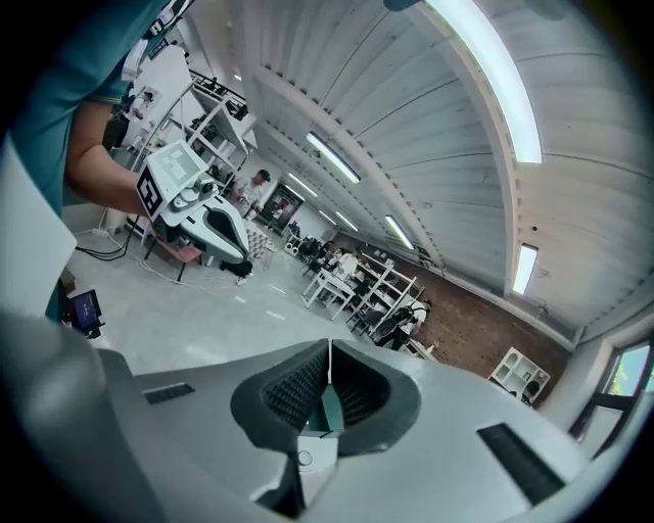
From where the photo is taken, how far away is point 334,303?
4669 mm

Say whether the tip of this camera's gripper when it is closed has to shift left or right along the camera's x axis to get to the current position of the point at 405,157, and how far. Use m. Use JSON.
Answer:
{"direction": "right", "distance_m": 1.114}

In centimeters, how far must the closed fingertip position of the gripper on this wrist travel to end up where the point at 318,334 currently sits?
273.6

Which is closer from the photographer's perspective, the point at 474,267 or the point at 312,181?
the point at 474,267

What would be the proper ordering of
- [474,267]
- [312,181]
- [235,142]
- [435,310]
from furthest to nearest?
[312,181] → [435,310] → [474,267] → [235,142]

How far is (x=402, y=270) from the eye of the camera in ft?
16.823

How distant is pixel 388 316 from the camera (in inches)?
158.11

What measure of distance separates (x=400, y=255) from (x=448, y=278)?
2044 millimetres

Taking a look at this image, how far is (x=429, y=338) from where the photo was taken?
3338mm

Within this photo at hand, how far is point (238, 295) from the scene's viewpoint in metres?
2.062

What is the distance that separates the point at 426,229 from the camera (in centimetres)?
322.1

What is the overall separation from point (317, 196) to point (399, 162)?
377.6 centimetres

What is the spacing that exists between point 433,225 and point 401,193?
97.2 cm

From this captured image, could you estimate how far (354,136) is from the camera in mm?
2127

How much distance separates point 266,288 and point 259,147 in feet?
18.091

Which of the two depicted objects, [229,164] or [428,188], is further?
[229,164]

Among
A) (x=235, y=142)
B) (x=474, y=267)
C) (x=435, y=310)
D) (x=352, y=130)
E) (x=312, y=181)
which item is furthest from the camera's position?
(x=312, y=181)

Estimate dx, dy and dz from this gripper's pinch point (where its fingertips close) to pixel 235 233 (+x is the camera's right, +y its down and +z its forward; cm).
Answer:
(-13.2, -10.0, 9.9)

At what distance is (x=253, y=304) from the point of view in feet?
7.018

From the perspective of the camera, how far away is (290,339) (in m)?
2.008

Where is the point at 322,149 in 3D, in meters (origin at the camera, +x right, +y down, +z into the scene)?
(-0.129, -2.042, 2.358)

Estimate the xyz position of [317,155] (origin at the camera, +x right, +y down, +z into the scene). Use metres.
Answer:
(-0.249, -2.206, 2.730)

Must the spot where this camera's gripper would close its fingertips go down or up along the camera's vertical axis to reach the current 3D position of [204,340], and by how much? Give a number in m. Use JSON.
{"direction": "down", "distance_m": 0.646}

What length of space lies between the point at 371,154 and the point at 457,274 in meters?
3.861

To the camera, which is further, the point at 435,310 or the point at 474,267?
the point at 435,310

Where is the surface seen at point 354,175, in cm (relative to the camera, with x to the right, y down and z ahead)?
(44.7, -166.0, 259.5)

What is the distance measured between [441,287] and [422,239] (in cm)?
155.3
